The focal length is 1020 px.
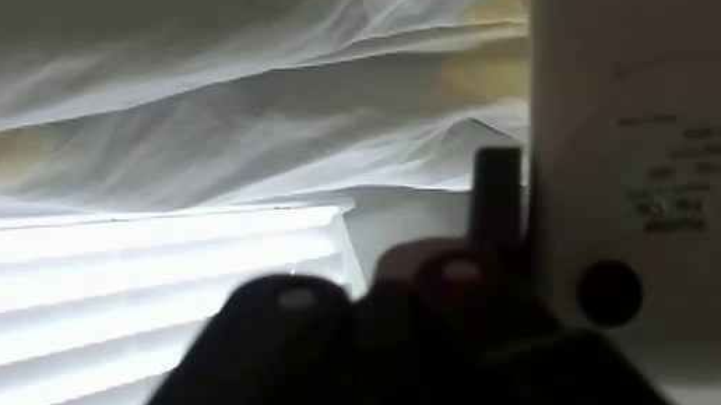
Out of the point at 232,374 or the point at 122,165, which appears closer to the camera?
the point at 232,374

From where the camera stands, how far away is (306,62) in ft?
1.711

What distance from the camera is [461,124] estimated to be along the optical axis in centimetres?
77.5

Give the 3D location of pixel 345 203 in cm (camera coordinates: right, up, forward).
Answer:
(-1.8, 0.1, 153.7)

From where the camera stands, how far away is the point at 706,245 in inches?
5.52

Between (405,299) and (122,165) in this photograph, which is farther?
(122,165)

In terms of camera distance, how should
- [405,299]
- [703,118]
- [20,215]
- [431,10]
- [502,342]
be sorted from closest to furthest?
[502,342]
[405,299]
[703,118]
[431,10]
[20,215]

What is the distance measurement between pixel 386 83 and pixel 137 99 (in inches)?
10.60

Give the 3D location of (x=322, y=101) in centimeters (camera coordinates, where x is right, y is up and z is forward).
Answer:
(-2.3, 6.3, 64.4)

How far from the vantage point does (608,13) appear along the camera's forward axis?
0.523 ft

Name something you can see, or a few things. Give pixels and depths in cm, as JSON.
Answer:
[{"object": "label", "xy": [711, 175], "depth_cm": 14.4}]

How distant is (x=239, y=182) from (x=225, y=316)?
0.537m

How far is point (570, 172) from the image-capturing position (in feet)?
0.494

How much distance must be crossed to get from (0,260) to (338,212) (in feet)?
2.054

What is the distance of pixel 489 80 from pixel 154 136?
293 millimetres

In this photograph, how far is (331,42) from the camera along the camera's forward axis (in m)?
0.499

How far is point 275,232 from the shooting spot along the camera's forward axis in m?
1.356

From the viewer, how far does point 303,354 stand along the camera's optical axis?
109mm
